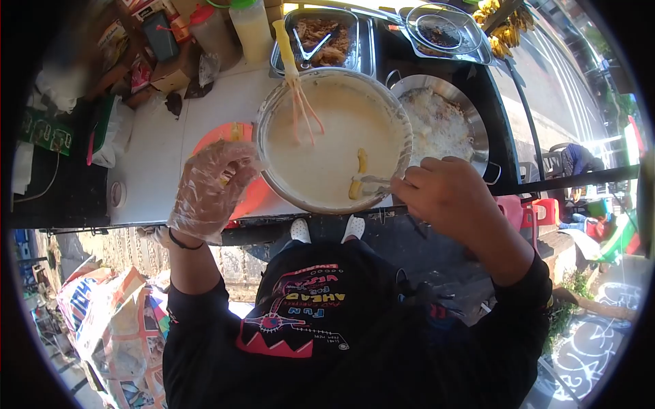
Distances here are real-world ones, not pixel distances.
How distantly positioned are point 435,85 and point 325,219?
42.86 inches

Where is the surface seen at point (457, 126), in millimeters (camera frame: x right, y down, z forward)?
(457, -294, 644)

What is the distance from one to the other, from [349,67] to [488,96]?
2.012 ft

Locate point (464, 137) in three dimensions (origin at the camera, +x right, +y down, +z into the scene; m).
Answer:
(0.480, -0.252, 0.646)

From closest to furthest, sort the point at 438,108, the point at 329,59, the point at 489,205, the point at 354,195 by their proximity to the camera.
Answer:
1. the point at 489,205
2. the point at 354,195
3. the point at 329,59
4. the point at 438,108

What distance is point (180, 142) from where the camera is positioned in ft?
1.406

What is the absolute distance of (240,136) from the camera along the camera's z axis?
42.6cm

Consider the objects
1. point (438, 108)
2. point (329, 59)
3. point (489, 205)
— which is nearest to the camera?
point (489, 205)

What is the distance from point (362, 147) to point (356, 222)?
1027 mm

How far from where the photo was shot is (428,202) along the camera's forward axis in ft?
0.718

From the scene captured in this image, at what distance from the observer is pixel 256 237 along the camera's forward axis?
100.9 centimetres

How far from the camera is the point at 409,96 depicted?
0.629 meters

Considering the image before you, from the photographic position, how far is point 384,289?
31.6cm

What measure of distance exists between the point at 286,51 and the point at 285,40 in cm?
2.3

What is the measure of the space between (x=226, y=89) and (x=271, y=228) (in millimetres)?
778

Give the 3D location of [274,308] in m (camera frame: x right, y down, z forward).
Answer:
(-0.077, 0.132, 0.235)

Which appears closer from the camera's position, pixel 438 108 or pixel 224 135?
pixel 224 135

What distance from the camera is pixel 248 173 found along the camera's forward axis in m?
0.250

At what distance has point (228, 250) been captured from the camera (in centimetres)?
137.5

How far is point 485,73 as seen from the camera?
0.576 meters

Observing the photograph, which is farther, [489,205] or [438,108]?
[438,108]

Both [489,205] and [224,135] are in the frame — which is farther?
[224,135]

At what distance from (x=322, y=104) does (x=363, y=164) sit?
0.516 ft
